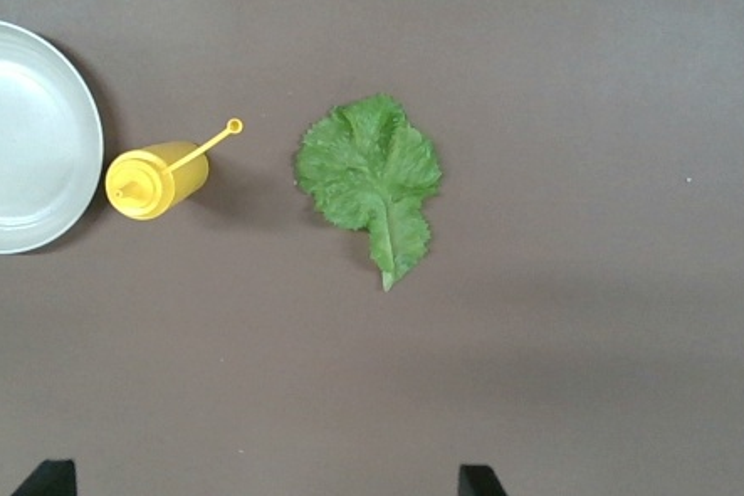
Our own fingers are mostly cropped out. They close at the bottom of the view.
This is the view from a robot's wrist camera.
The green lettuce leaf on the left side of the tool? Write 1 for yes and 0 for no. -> 0
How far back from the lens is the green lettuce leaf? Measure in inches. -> 22.2 in.
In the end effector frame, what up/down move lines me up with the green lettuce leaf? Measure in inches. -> 3.1 in up.
